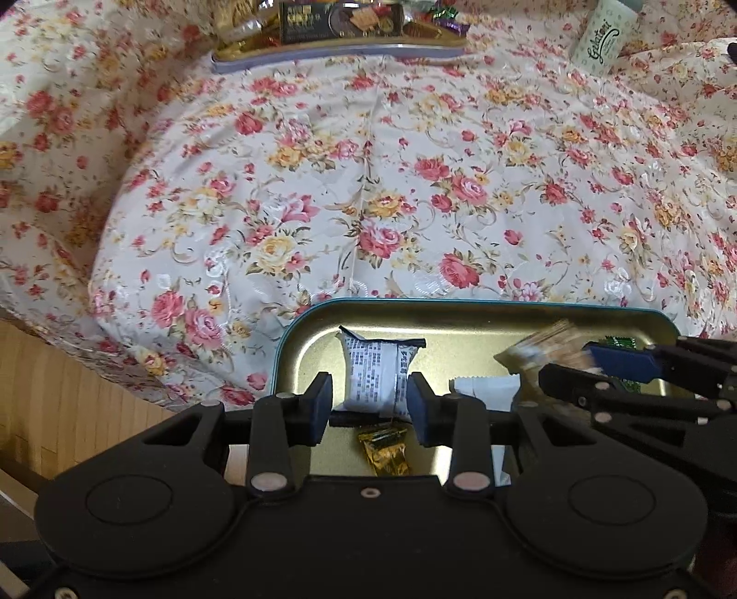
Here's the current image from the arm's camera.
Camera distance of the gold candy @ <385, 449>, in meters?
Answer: 0.182 meters
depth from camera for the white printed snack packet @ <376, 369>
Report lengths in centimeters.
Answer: 19.0 centimeters
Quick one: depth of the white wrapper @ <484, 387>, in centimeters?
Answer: 19.9 centimeters
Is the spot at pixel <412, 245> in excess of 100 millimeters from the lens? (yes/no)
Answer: Yes
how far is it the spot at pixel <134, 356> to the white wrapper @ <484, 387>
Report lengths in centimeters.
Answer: 25.7 centimeters
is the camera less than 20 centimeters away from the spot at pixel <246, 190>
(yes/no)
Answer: No
